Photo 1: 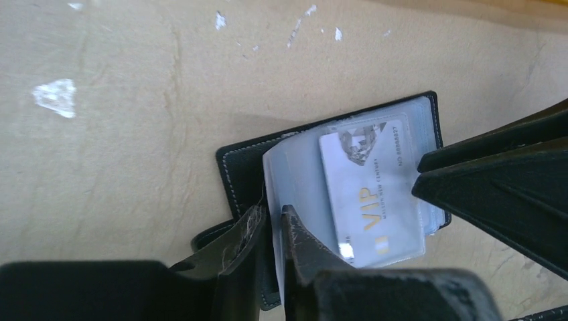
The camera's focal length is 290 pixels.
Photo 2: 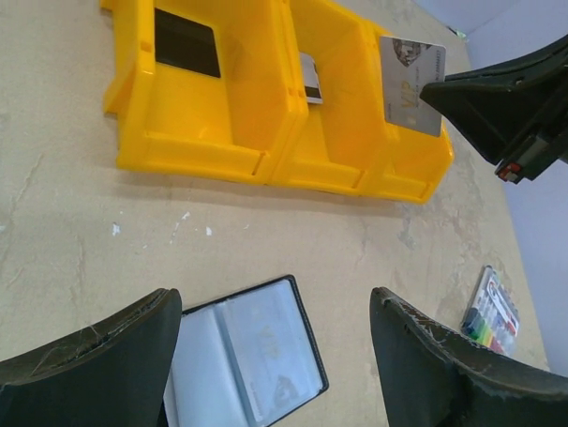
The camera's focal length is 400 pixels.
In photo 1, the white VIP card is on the right.
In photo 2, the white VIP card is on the right.
